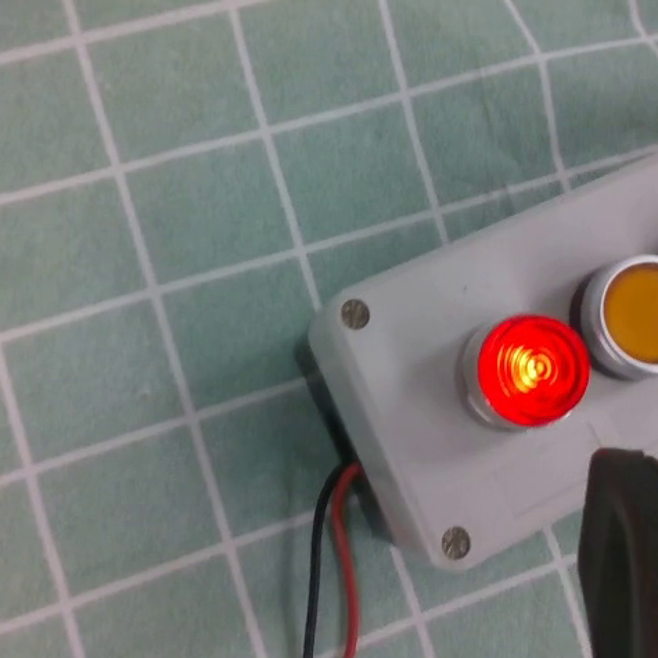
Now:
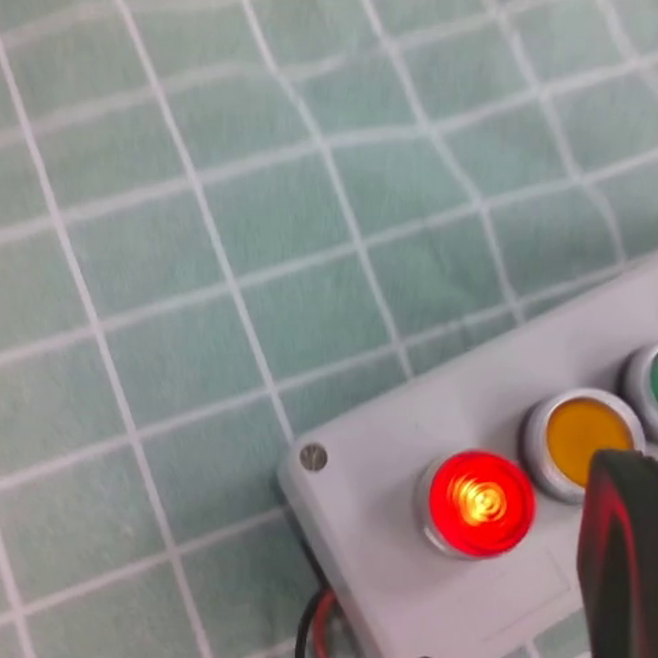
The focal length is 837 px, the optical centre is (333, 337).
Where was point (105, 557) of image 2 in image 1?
[123, 413]
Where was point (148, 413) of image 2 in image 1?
[170, 268]
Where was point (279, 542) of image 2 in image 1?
[303, 408]
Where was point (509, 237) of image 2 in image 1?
[565, 98]
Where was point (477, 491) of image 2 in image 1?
[529, 356]
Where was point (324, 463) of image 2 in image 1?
[366, 321]
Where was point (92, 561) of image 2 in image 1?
[109, 416]
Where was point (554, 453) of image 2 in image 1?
[611, 324]
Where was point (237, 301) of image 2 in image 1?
[269, 151]
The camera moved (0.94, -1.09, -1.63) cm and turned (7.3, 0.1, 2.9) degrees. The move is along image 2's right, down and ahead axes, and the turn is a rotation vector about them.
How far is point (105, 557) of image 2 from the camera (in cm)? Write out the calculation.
Match in image 1: (123, 413)
Lens distortion: small
Corrected for the turn = (123, 413) rotated by (-7.3, -0.1, -2.9) degrees = (124, 533)
Shift in y = 533 − 557 = -24 px
Pixels from centre = 533 − 337 = 196 px
Depth = (focal length × move down − pixels from centre × move ahead) ÷ shift = (837 × (-1.09) − 196 × (-1.63)) ÷ (-24) = (-912.33 − (-319.48)) ÷ (-24) = -592.85 ÷ (-24) = 24.7 cm
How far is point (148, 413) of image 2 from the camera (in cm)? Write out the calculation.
Match in image 1: (170, 268)
Lens distortion: small
Corrected for the turn = (170, 268) rotated by (-7.3, -0.1, -2.9) degrees = (168, 383)
Shift in y = 383 − 413 = -30 px
Pixels from centre = 383 − 337 = 46 px
Depth = (focal length × move down − pixels from centre × move ahead) ÷ shift = (837 × (-1.09) − 46 × (-1.63)) ÷ (-30) = (-912.33 − (-74.98)) ÷ (-30) = -837.35 ÷ (-30) = 27.9 cm
